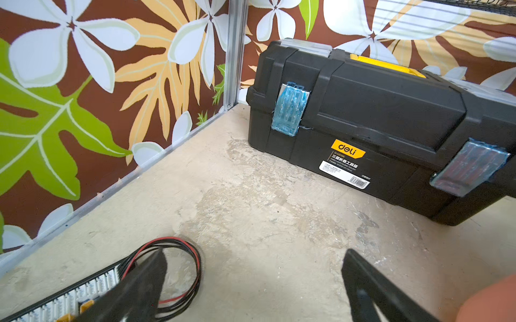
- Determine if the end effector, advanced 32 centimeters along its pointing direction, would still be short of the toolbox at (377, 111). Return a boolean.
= false
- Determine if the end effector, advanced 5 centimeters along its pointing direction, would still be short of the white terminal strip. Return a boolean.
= false
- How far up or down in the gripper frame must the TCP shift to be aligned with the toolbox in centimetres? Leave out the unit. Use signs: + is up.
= 2.8
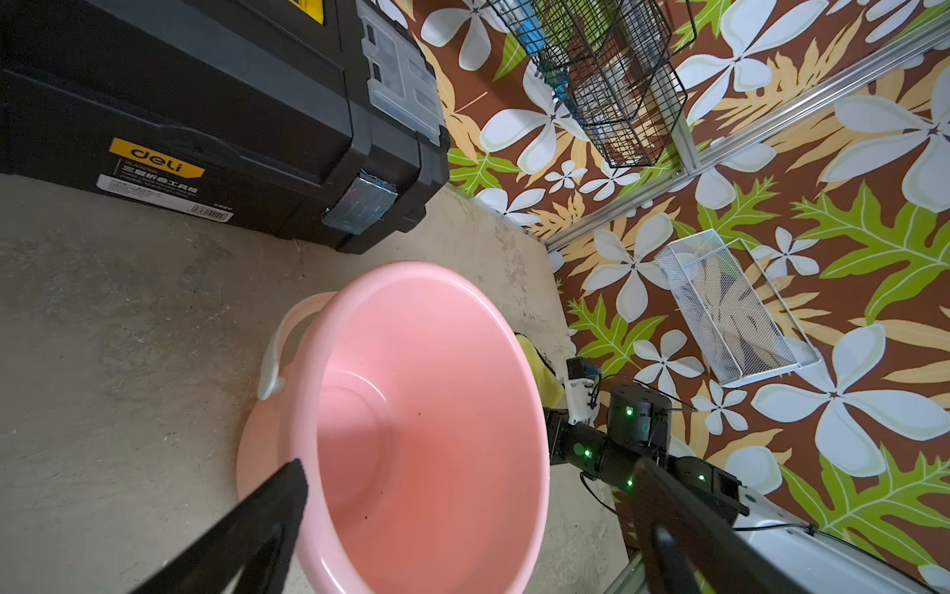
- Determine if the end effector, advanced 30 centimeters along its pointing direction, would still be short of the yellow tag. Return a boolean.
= false
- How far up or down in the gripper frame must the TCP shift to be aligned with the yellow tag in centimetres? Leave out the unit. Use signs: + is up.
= 6.1
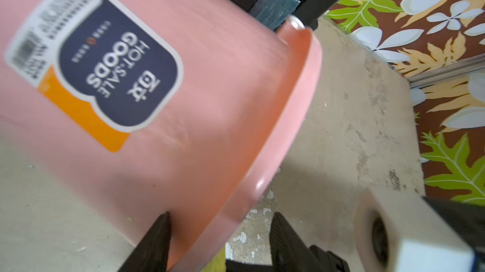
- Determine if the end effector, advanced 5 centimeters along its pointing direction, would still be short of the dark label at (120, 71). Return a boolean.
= false
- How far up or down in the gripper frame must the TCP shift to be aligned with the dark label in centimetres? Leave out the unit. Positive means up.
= 6.2
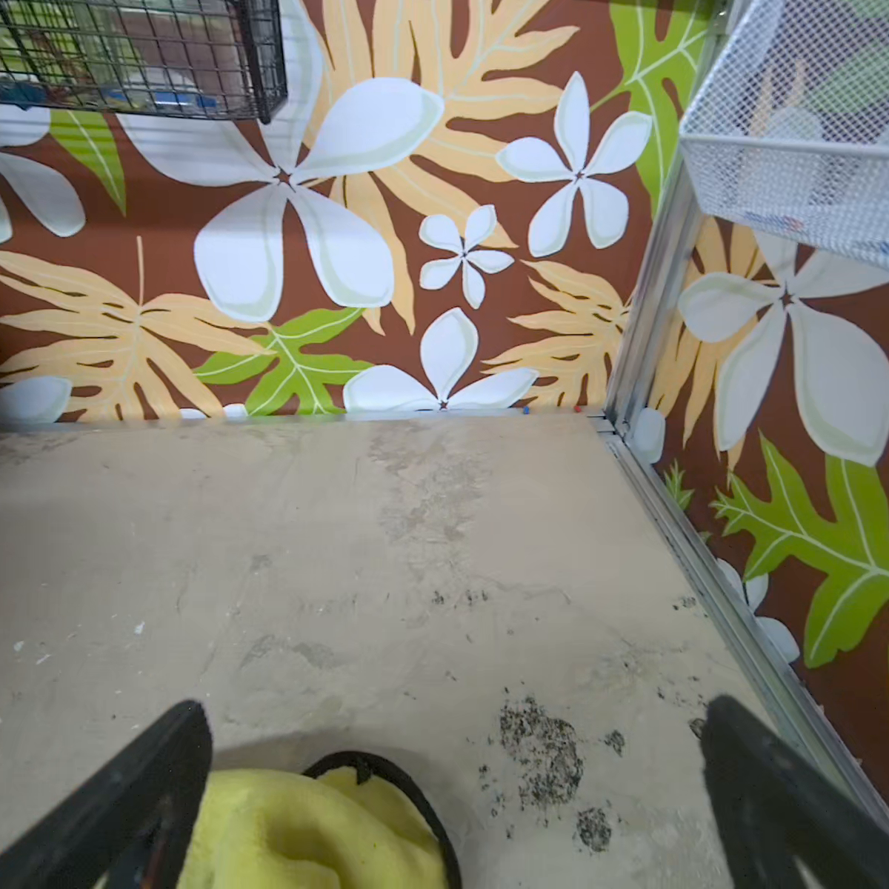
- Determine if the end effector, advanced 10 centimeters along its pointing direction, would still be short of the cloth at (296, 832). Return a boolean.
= false
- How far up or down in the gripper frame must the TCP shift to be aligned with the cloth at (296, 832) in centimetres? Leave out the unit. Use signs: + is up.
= -14.9
